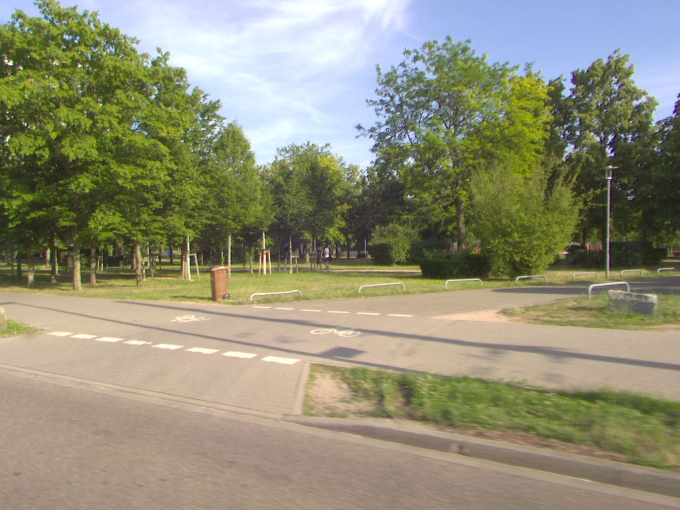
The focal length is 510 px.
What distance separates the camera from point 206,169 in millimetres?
22687

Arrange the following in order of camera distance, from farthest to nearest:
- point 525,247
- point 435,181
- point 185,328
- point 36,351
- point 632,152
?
point 632,152 → point 435,181 → point 525,247 → point 185,328 → point 36,351

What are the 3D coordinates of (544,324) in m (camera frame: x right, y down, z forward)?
(3.67, 1.21, 9.74)

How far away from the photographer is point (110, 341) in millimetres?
8342

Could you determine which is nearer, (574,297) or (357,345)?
(357,345)

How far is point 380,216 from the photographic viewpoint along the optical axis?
172 feet

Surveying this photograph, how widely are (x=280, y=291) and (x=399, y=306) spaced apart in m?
5.36

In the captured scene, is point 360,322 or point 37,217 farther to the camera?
point 37,217

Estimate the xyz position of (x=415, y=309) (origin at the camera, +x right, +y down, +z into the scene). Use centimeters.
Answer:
(171, 119, 1203)

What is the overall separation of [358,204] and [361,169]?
12751 millimetres

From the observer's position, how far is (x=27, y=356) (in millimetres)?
7451

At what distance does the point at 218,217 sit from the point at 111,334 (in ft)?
53.0

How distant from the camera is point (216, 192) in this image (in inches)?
980

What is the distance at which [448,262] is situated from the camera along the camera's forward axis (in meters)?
24.2

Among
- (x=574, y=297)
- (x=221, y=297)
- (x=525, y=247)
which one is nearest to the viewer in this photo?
(x=221, y=297)

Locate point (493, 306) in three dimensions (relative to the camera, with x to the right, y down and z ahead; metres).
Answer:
(3.56, 1.17, 12.45)

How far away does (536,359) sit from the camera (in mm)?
7035

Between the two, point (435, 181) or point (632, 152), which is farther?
point (632, 152)

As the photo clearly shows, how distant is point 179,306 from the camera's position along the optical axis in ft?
40.6

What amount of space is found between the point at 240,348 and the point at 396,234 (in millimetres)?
37394

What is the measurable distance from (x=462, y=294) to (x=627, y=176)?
25.2 meters

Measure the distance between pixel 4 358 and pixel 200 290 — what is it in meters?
9.68

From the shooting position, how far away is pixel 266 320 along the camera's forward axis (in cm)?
1034
